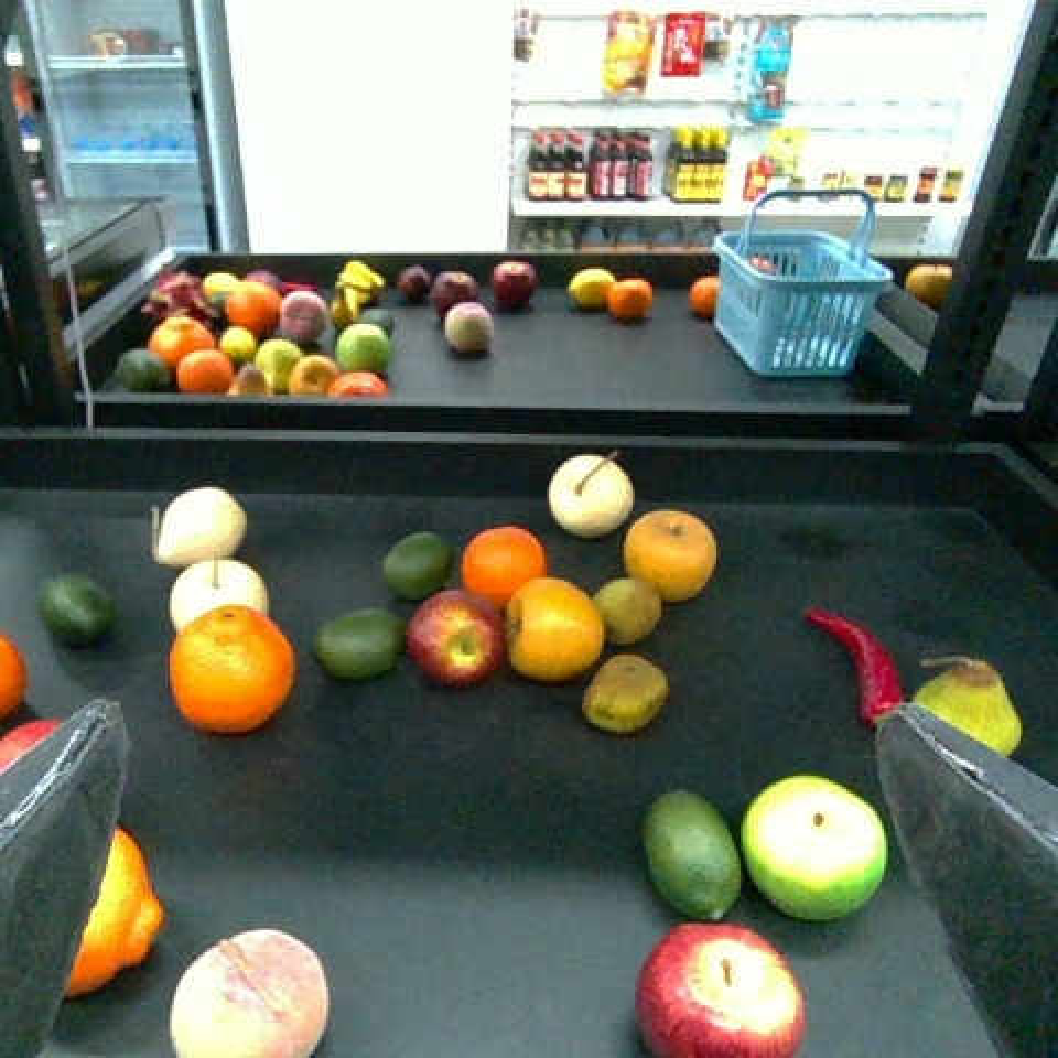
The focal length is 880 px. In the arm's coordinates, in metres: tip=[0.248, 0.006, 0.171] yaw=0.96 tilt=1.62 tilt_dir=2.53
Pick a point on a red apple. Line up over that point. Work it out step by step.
Red apple: at (719, 992)
Spot straight below the gripper: below the image
Error right in the image: about 0.134 m
Error up in the image: about 0.213 m
Image right, in the arm's axes = (cos(yaw), sin(yaw)) = (cos(0.96), sin(0.96)) = (0.574, 0.819)
Image up, in the arm's axes = (-sin(yaw), cos(yaw)) = (-0.819, 0.574)
Move = error right * image right + error up * image up = 0.134 * (0.574, 0.819) + 0.213 * (-0.819, 0.574) = (-0.098, 0.232) m
Target = tip + move = (0.248, 0.006) + (-0.098, 0.232) = (0.150, 0.238) m
Distance to move = sqrt((-0.098)^2 + 0.232^2) = 0.252 m
Lined up before the move (within 0.02 m)? 0.252 >= 0.02, so no
